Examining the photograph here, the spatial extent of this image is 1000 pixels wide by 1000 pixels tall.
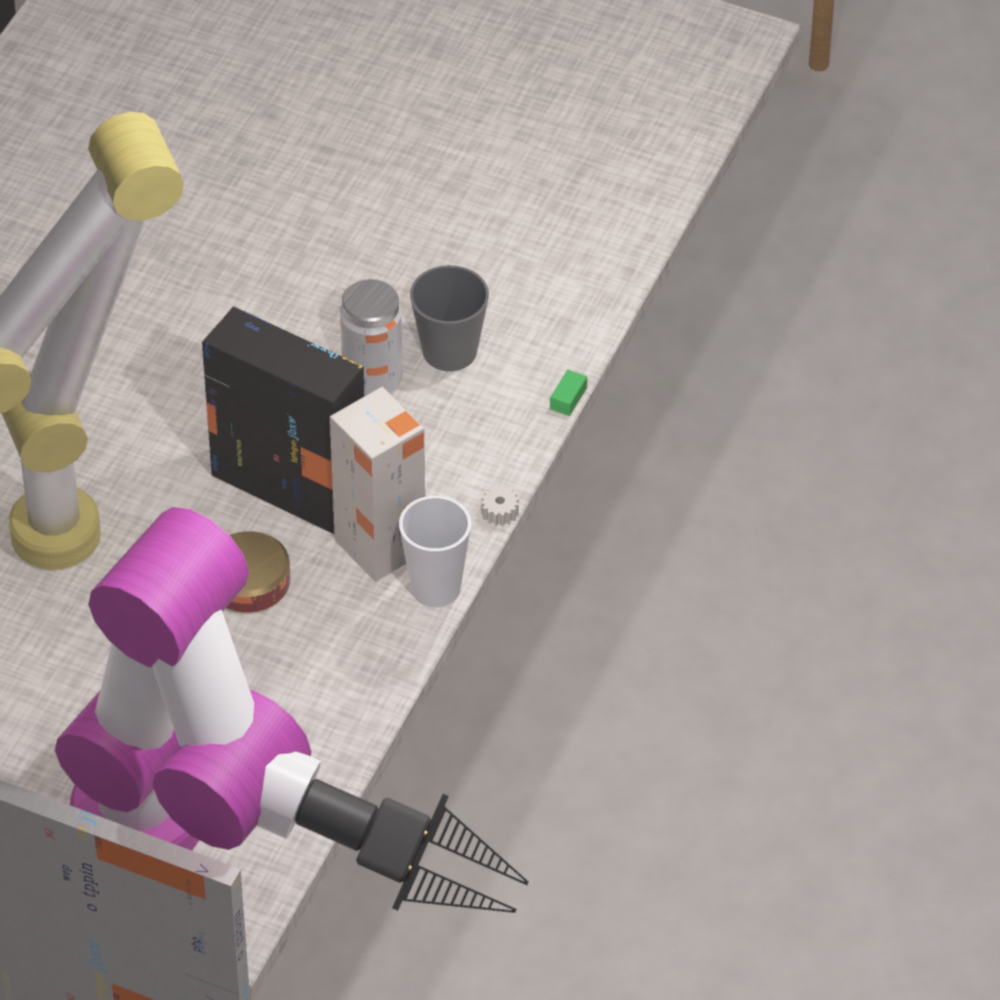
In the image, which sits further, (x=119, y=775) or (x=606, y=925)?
(x=606, y=925)

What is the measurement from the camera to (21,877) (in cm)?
400.3

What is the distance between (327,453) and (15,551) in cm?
34.2

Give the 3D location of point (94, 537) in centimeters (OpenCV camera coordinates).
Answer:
(-41.0, 3.8, 437.6)

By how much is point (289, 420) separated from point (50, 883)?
57.7 centimetres

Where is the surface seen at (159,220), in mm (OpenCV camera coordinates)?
(-369, -303, 4691)

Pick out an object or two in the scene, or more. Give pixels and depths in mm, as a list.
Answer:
- cup [449,315]: 4571 mm
- block [568,392]: 4507 mm

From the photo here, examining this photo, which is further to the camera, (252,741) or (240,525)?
(240,525)

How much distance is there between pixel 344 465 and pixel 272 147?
0.60 meters

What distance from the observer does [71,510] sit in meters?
4.35

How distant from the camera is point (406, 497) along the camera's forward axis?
14.125 ft

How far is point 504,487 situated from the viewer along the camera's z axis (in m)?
4.43

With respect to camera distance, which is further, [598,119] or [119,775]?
[598,119]

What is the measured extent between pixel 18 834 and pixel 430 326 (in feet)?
2.67

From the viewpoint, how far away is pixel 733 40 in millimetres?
4874

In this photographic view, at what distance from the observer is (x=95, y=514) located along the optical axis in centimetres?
438.0

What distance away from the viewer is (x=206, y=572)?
3.82 metres

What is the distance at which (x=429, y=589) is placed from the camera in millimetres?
4322
